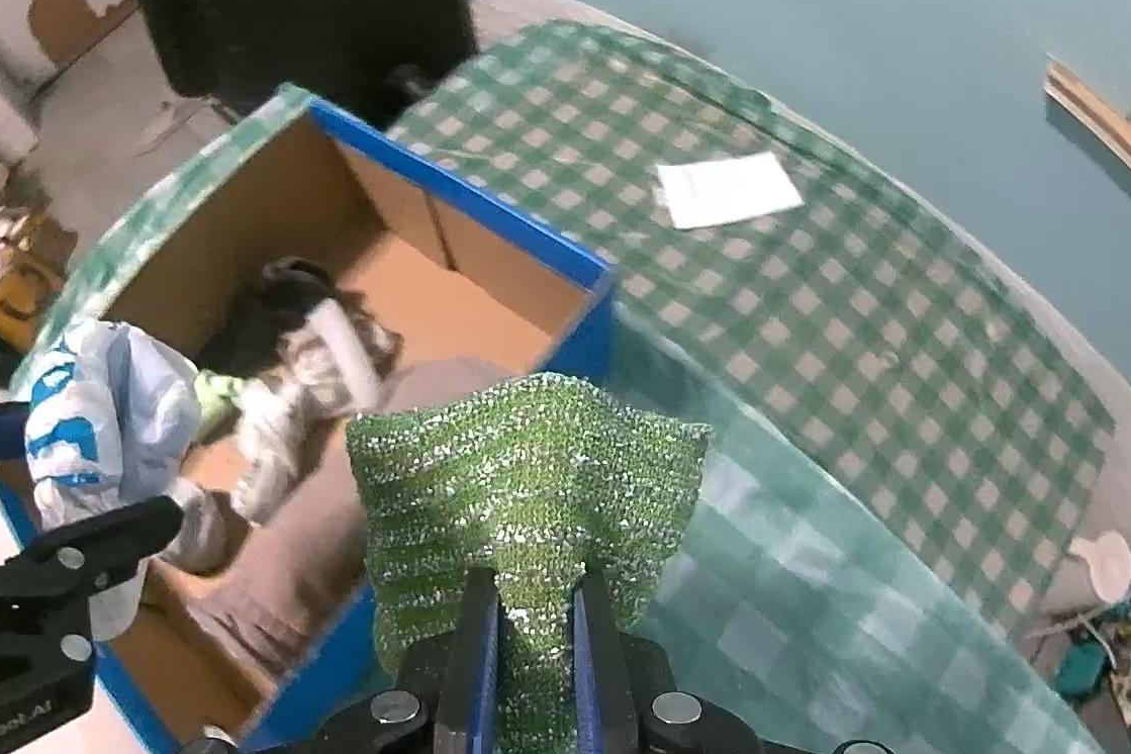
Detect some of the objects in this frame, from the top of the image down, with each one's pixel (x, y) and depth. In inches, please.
1. white paper sheet: [700, 194]; 31.7 in
2. beige cloth: [293, 574]; 10.4 in

